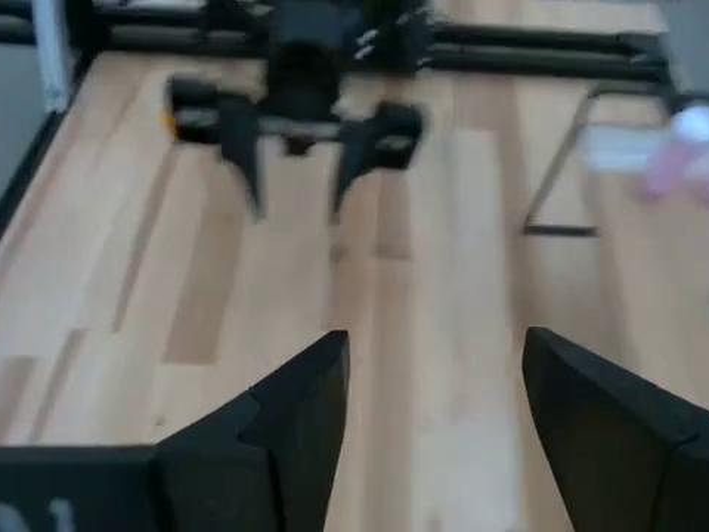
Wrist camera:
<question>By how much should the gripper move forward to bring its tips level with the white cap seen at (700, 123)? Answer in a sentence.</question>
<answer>The approach depth from the fingertips to the white cap seen at (700, 123) is about 21.1 cm.</answer>
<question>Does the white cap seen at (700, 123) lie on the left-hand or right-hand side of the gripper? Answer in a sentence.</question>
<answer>To center on the white cap seen at (700, 123), the arm must translate right.</answer>
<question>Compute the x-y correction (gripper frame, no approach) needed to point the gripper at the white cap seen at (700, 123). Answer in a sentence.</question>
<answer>To center the white cap seen at (700, 123) on the tool axis, the gripper moves 17.9 cm to the right and 3.6 cm up.</answer>
